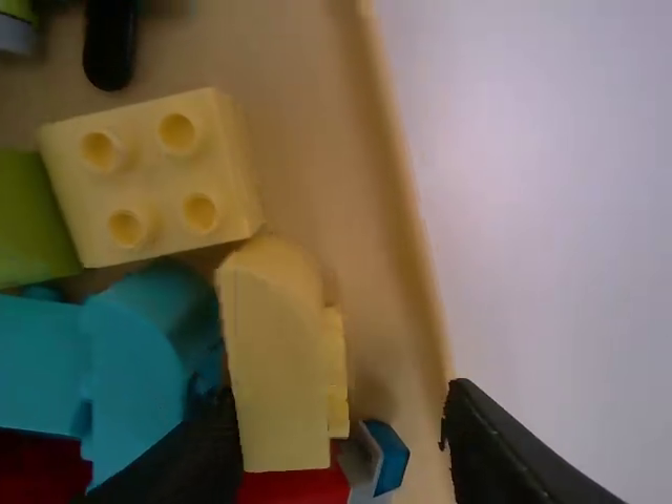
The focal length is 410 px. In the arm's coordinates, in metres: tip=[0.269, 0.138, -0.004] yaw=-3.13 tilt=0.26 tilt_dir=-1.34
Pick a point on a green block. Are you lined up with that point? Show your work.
Green block: pixel (38, 252)
Going straight down, the gripper lands at: (347, 404)
Offset right in the image ≈ -0.069 m
Offset up in the image ≈ 0.036 m
Image right, in the arm's axes = (cos(yaw), sin(yaw)) = (cos(-3.13), sin(-3.13)) = (-1.000, -0.012)
Image up, in the arm's axes = (-sin(yaw), cos(yaw)) = (0.012, -1.000)
Move = offset right · image right + offset up · image up = -0.069 · (-1.000, -0.012) + 0.036 · (0.012, -1.000) = (0.069, -0.035) m
New position = tip + move = (0.269, 0.138) + (0.069, -0.035) = (0.338, 0.103) m
Length of the move = √(0.069² + (-0.035)²) = 0.077 m
Lined up (within 0.02 m)? 0.077 ≥ 0.02, so no
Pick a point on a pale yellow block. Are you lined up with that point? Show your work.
Pale yellow block: pixel (152, 181)
Going straight down, the gripper lands at: (347, 404)
Offset right in the image ≈ -0.040 m
Offset up in the image ≈ 0.051 m
Image right, in the arm's axes = (cos(yaw), sin(yaw)) = (cos(-3.13), sin(-3.13)) = (-1.000, -0.012)
Image up, in the arm's axes = (-sin(yaw), cos(yaw)) = (0.012, -1.000)
Move = offset right · image right + offset up · image up = -0.040 · (-1.000, -0.012) + 0.051 · (0.012, -1.000) = (0.041, -0.051) m
New position = tip + move = (0.269, 0.138) + (0.041, -0.051) = (0.310, 0.087) m
Length of the move = √(0.041² + (-0.051)²) = 0.065 m
Lined up (within 0.02 m)? 0.065 ≥ 0.02, so no
